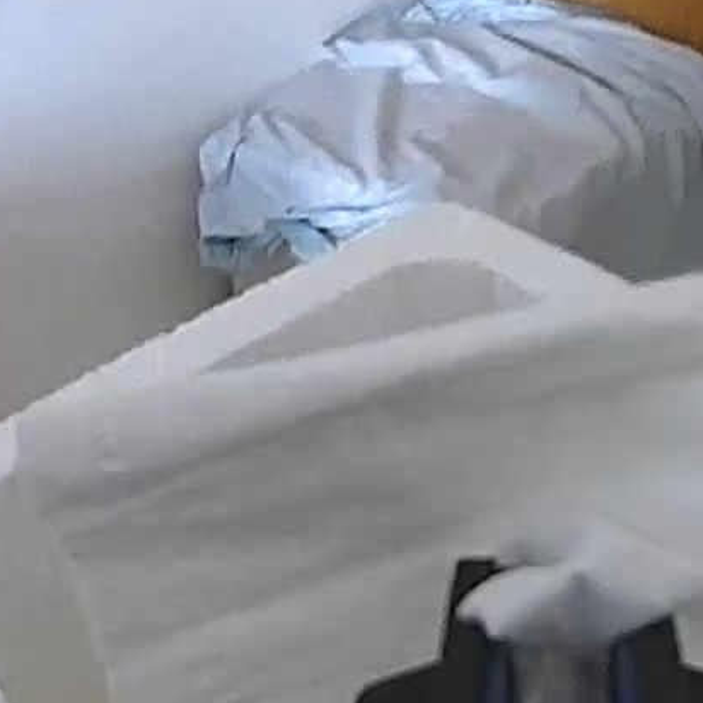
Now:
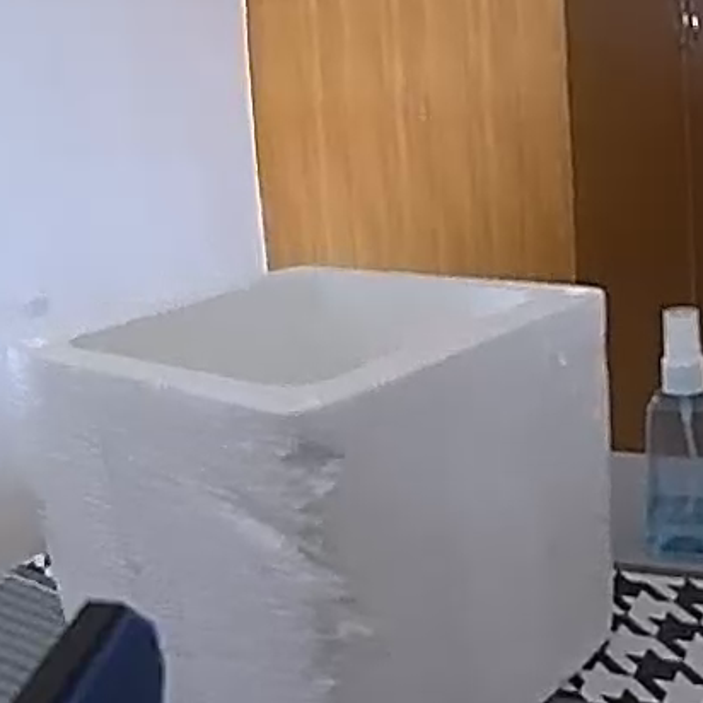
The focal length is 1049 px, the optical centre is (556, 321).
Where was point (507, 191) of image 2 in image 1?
out of view
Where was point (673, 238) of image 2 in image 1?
out of view
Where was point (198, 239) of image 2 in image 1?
out of view
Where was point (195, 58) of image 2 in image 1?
out of view
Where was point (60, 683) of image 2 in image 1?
on the gripper
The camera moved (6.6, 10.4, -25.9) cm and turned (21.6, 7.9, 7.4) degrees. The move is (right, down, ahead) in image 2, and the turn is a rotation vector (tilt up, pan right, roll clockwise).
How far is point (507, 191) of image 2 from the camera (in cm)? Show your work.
In image 1: out of view, so can't triangulate
Depth by eye ~ 161.7 cm
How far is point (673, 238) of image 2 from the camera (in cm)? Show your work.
In image 1: out of view, so can't triangulate
Depth by eye ~ 211.0 cm
